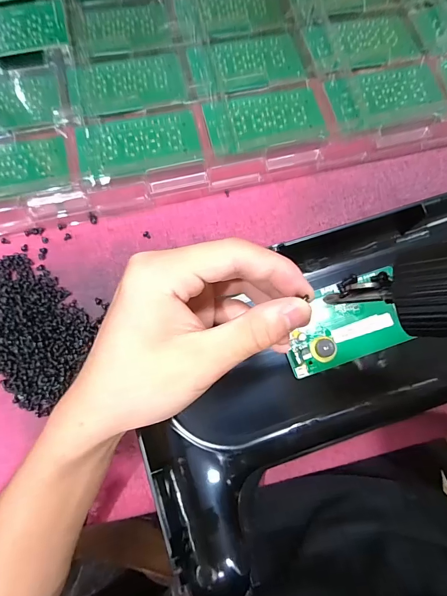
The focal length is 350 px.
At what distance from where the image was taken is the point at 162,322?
156mm

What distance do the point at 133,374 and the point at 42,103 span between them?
297 mm

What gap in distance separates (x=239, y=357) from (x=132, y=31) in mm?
362

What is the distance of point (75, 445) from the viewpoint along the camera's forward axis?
167 millimetres

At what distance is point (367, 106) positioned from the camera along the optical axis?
323 mm

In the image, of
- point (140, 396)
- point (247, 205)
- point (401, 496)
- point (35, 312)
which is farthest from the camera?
point (401, 496)

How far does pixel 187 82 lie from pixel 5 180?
0.187 metres

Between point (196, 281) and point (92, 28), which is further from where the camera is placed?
point (92, 28)

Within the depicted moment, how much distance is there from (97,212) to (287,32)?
10.31 inches

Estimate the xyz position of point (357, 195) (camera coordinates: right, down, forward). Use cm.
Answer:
(12.0, -9.2, 31.6)

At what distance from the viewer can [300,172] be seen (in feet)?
1.040

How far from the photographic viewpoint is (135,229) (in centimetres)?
30.4

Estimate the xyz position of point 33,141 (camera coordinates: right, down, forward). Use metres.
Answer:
(-0.171, -0.141, 0.317)

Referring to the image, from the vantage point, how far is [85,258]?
298mm

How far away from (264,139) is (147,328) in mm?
233

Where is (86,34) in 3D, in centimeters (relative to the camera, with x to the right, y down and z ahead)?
(-13.4, -25.7, 34.4)

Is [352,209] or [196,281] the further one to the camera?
[352,209]

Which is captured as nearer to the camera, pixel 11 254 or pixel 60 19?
pixel 11 254

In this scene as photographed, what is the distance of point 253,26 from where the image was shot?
355 mm

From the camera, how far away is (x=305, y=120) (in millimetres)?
322

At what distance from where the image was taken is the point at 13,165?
0.307 m

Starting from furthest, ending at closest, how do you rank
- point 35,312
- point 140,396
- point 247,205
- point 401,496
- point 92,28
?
1. point 401,496
2. point 92,28
3. point 247,205
4. point 35,312
5. point 140,396

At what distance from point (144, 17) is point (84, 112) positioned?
0.417 feet
